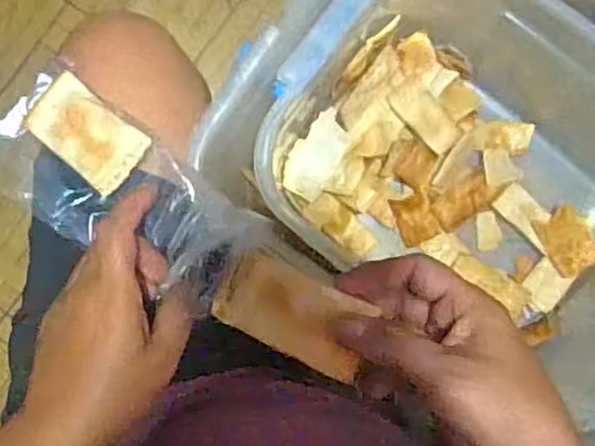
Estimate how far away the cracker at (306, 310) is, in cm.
37.6
